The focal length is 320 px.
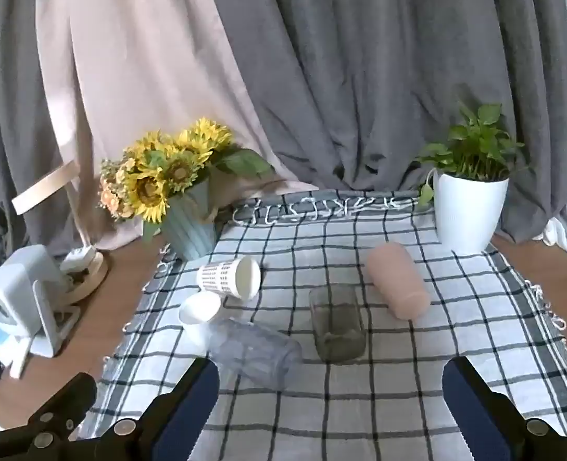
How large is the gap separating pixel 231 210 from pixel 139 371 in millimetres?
424

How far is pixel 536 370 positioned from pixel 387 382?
205 mm

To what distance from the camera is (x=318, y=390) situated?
0.35m

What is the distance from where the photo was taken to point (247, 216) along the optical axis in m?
0.74

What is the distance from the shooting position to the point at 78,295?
61.7 centimetres

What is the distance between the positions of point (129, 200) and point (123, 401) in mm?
318

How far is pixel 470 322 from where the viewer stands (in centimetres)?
38.3

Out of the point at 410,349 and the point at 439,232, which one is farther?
the point at 439,232

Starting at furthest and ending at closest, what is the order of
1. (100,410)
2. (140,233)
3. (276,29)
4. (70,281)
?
1. (140,233)
2. (70,281)
3. (276,29)
4. (100,410)

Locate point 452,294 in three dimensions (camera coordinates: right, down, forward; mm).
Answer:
(258, 95, 438)

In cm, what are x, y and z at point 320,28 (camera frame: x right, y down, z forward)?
(5.3, -37.4, 50.4)

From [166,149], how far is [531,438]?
58.9 centimetres

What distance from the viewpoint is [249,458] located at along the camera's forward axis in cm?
28.7

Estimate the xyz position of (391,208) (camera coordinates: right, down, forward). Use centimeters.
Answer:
(23.3, -5.2, 67.4)

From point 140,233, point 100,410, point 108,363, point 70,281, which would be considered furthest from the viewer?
point 140,233

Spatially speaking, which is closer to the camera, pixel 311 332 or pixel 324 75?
pixel 311 332

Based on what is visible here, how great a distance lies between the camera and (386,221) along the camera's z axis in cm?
65.3

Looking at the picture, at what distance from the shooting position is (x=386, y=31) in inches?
18.03

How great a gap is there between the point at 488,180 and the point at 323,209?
36.2cm

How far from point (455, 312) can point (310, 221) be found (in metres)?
0.38

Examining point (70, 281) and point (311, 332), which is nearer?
point (311, 332)

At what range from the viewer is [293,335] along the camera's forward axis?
437 millimetres

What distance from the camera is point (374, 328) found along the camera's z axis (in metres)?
0.42
